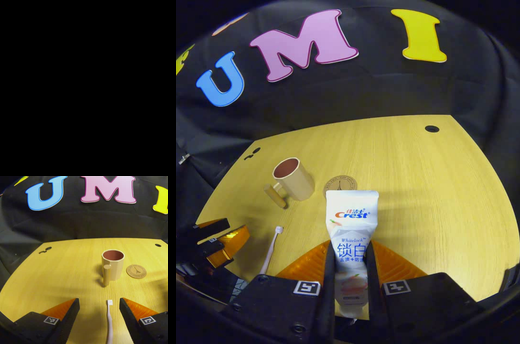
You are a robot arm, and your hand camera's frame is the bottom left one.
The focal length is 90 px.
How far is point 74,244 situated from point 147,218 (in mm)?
593

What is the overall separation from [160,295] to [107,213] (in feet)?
1.93

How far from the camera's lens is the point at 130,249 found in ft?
1.51

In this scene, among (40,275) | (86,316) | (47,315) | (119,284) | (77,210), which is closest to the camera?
(47,315)

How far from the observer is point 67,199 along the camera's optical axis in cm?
42.9

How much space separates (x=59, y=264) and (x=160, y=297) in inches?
18.22

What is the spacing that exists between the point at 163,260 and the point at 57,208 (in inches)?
30.03

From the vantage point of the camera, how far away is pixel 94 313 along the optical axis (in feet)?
0.66

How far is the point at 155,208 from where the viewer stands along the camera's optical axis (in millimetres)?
358

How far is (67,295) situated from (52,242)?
59.0cm

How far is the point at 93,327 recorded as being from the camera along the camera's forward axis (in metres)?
0.16

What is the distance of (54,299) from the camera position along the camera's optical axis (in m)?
0.26

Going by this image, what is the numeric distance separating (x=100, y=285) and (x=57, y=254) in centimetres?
35.1

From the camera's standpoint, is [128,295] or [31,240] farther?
[31,240]

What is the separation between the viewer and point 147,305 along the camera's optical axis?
0.574 ft

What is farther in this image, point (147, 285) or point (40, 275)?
point (40, 275)

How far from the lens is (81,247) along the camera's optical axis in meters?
0.56

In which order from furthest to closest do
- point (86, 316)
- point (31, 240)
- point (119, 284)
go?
point (31, 240) → point (119, 284) → point (86, 316)

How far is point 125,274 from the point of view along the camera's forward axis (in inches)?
12.36

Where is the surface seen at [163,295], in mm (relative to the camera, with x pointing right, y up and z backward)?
(264, -141, -179)

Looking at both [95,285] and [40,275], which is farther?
[40,275]

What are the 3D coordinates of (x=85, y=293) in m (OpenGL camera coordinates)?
(0.001, -0.126, -0.268)

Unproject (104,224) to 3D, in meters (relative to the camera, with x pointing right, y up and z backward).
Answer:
(0.136, 0.287, -0.557)
